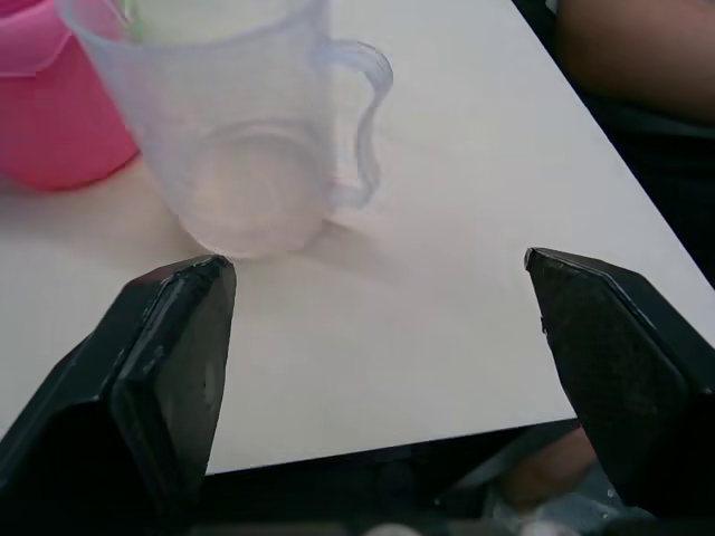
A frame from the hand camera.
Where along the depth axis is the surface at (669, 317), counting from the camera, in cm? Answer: The camera sees the surface at (669, 317) at a depth of 6.2 centimeters.
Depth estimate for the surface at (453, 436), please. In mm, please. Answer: The range from the camera to the surface at (453, 436) is 178 millimeters.
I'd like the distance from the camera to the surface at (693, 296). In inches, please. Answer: The distance between the lens and the surface at (693, 296) is 8.0 inches.
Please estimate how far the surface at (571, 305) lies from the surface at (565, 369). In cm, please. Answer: The Euclidean distance from the surface at (571, 305) to the surface at (565, 369) measures 1.3 centimeters.
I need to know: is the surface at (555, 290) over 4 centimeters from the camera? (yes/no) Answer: yes
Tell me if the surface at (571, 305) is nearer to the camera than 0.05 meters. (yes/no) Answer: no
